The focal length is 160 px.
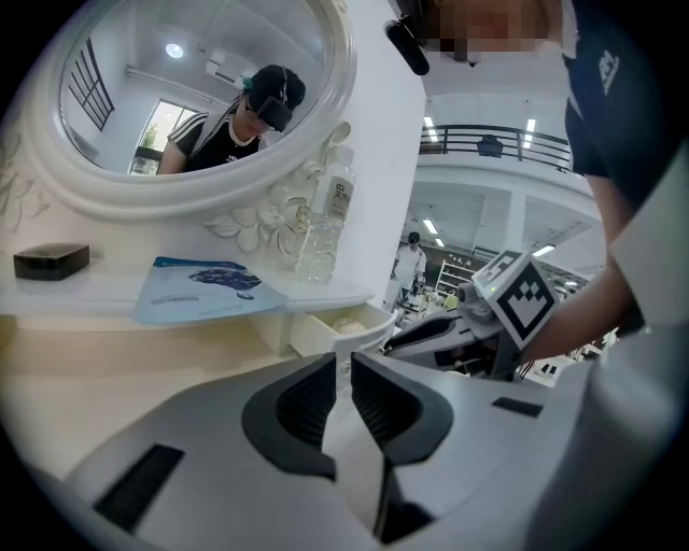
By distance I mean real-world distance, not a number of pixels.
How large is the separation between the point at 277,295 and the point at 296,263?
0.14m

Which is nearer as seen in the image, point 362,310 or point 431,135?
point 362,310

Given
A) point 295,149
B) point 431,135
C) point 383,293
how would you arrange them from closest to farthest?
point 295,149, point 383,293, point 431,135

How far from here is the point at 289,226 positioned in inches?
9.92

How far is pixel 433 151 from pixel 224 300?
3627mm

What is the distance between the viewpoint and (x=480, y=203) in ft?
8.15

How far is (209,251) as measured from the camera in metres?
0.18

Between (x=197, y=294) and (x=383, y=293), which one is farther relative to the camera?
(x=383, y=293)

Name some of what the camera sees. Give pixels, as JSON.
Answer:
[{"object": "drawer", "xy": [335, 328]}]

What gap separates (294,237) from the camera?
0.26 metres

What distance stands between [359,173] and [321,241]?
0.29 metres

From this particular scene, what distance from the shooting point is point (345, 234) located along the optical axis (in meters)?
0.43

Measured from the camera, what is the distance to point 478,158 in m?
1.77

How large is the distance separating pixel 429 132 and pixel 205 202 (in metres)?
3.89

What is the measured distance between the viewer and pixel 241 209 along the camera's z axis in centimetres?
19.9

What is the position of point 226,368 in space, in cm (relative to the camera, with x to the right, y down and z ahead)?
(-13.2, 10.6, 14.4)

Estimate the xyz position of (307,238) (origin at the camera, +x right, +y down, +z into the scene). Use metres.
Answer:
(-0.057, -0.055, 0.245)

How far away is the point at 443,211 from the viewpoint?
3504 mm
